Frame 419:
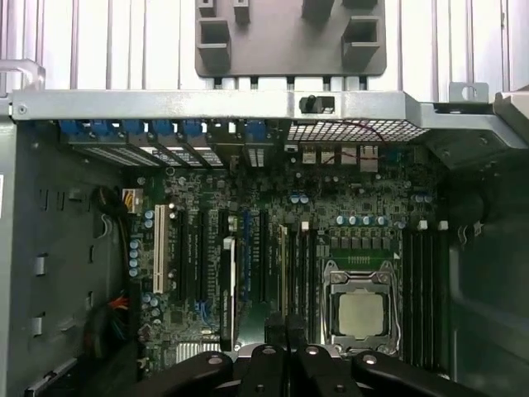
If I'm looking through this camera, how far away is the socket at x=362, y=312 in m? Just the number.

0.319

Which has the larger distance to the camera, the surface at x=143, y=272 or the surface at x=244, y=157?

surface at x=143, y=272

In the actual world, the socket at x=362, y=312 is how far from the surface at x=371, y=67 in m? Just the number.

0.257

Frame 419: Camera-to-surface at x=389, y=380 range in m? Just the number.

0.096

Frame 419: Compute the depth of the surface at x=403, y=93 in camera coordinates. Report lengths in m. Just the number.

0.184

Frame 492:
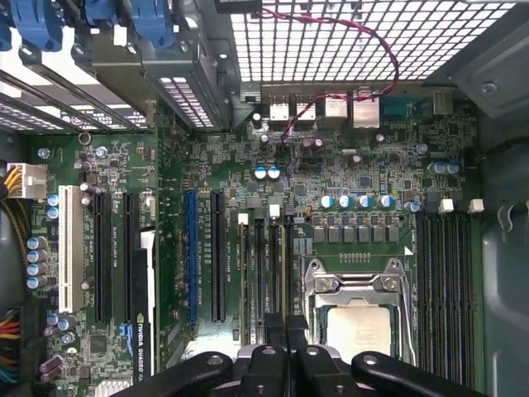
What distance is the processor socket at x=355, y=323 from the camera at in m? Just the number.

0.222

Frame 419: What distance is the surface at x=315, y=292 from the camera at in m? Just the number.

0.325

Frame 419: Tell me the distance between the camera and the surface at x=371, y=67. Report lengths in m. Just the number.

0.353

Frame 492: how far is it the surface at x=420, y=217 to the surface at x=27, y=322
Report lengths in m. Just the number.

0.274

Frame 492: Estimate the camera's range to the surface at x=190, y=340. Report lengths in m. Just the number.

0.227

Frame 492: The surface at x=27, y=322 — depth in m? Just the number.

0.211

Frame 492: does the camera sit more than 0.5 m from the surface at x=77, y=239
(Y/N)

N

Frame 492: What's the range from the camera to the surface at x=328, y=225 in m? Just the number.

0.230

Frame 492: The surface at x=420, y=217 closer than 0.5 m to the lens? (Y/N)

Y

